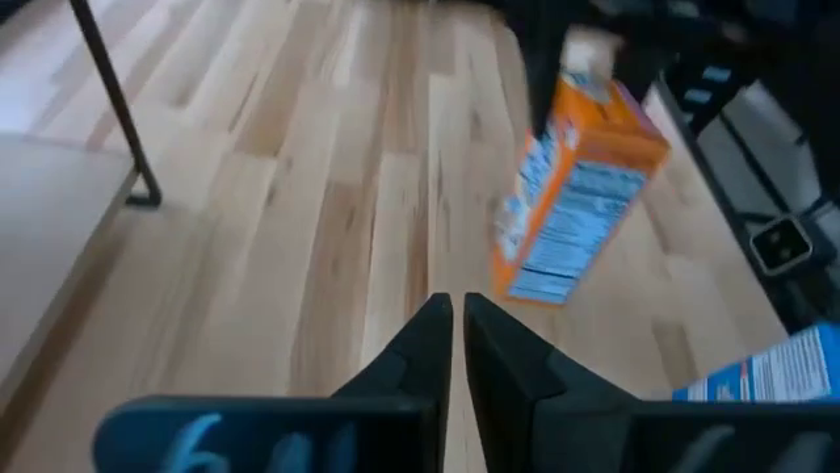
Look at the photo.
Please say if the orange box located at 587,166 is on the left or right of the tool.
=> right
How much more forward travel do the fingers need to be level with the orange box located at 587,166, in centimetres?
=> 10.5
